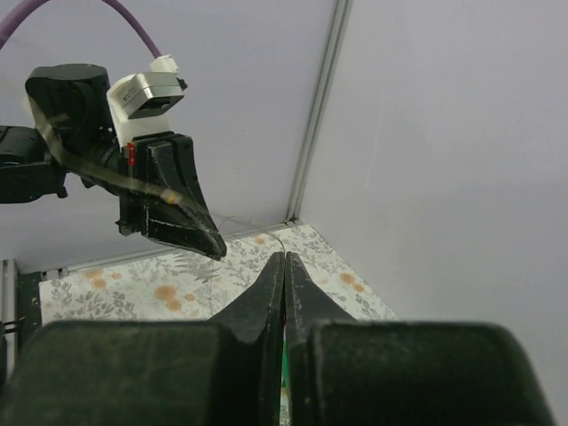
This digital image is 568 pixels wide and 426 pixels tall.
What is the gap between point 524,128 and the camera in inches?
21.31

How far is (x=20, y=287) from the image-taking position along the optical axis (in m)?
0.71

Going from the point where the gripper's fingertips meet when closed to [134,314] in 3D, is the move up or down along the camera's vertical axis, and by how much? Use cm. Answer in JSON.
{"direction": "down", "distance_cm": 17.9}

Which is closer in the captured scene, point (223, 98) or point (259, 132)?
point (223, 98)

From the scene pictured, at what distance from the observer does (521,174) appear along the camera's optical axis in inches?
21.94

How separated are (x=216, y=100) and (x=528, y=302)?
28.70 inches

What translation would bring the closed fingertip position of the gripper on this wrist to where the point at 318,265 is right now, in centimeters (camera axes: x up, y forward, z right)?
(-11.2, 78.2, 8.4)

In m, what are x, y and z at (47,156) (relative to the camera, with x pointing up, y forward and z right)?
(0.060, 0.342, -0.239)

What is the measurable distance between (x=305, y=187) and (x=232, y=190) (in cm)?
23.3

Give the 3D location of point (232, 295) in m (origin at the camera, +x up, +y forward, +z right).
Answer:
(-0.180, 0.791, -0.124)

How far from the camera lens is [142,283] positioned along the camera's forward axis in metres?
0.77

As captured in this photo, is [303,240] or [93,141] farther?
[303,240]

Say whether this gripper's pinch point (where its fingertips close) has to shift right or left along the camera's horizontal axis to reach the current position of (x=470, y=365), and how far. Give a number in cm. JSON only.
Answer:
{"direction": "right", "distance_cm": 1.8}

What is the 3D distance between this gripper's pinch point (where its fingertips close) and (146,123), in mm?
238

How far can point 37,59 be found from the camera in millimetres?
577

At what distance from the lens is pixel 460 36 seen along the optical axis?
59.9cm

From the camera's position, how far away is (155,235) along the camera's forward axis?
0.35m

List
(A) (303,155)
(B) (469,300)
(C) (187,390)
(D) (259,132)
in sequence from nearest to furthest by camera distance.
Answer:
(C) (187,390)
(B) (469,300)
(D) (259,132)
(A) (303,155)

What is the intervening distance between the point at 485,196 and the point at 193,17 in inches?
25.09

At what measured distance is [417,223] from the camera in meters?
0.74

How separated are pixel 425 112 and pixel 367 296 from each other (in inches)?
17.89

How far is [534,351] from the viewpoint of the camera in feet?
1.93

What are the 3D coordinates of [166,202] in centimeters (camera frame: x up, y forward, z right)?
(1.3, 32.8, -11.4)

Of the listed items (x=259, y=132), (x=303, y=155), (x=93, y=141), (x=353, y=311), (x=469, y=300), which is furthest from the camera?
(x=303, y=155)

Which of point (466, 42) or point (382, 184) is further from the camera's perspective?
point (382, 184)

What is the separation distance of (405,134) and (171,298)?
610 mm

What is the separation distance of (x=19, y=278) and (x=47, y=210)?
15.8 cm
